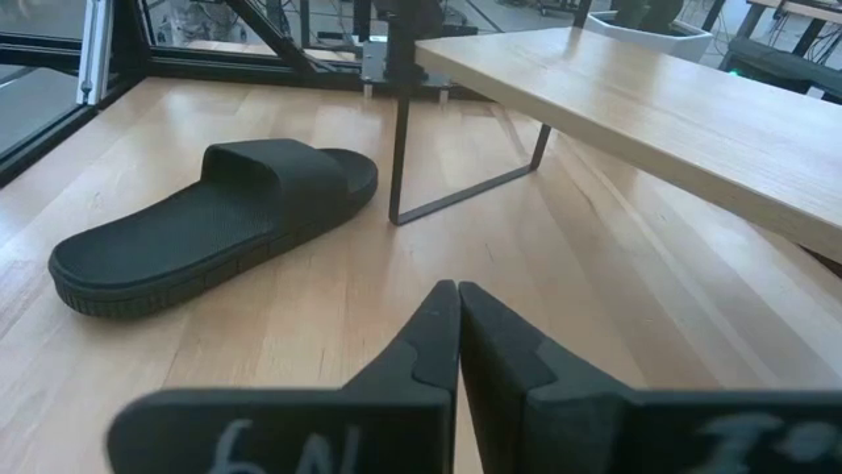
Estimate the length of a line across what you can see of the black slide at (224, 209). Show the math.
Real size ≈ 22.6 cm
Edges: (58, 291), (347, 150)
Size in the image = √((347 - 58)² + (291 - 150)²) = 322 px
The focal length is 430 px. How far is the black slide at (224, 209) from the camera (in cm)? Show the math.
Distance from the camera = focal length · real size / size in the image = 430 · 22.6 / 322 = 30.2 cm
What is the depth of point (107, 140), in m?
0.421
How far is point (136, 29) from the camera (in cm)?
53.1
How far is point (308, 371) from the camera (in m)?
0.242
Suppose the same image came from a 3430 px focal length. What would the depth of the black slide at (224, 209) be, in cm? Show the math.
Distance from the camera = focal length · real size / size in the image = 3430 · 22.6 / 322 = 240.7 cm
